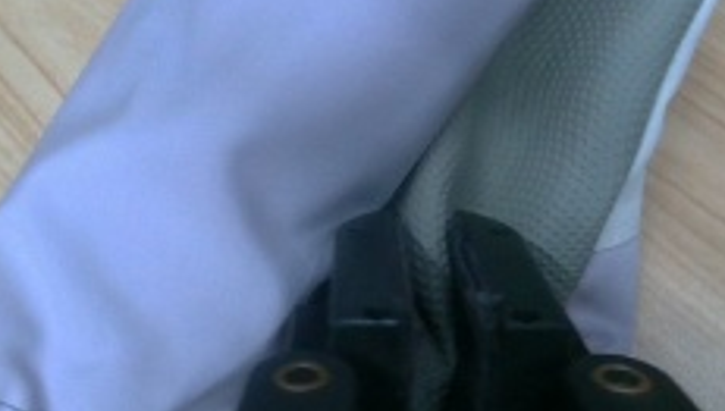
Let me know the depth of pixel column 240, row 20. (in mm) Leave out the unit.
79

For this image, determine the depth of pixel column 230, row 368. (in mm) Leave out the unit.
76

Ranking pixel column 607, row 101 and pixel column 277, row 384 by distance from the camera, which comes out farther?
pixel column 607, row 101

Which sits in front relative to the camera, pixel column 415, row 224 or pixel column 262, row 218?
pixel column 262, row 218

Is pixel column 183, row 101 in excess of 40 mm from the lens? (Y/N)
Y

